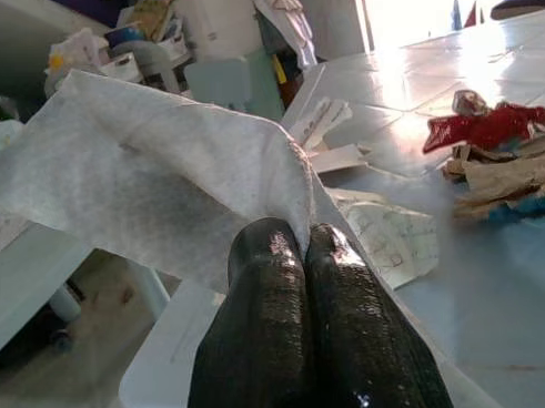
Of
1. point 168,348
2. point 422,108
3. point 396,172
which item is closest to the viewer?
point 168,348

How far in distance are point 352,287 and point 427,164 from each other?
1.100 ft

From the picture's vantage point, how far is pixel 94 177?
116 millimetres

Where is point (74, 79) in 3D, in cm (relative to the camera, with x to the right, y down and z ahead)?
(-5.1, -3.2, 11.6)

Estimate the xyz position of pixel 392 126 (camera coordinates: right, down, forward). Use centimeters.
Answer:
(12.7, -8.2, 48.2)

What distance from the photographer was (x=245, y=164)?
106 mm

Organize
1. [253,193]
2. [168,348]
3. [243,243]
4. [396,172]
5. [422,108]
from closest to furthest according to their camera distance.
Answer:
[243,243] < [253,193] < [168,348] < [396,172] < [422,108]

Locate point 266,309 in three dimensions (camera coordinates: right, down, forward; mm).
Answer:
(-1, 15, 62)

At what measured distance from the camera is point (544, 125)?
1.085 ft

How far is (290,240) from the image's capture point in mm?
84

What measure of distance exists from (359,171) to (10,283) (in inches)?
33.88

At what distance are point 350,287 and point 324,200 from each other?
1.61 inches

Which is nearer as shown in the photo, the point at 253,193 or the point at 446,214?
the point at 253,193

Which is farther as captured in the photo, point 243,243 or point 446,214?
point 446,214

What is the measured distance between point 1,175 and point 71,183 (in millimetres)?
18

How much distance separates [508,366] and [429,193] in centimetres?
16.6

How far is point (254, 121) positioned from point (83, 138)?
0.151 ft

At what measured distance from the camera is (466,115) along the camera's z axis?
369 millimetres

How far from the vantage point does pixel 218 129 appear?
10.8 centimetres

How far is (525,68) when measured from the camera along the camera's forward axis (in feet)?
1.729

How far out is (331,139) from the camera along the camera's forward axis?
19.70 inches

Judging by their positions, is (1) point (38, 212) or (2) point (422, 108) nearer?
(1) point (38, 212)

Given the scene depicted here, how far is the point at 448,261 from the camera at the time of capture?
0.846 ft
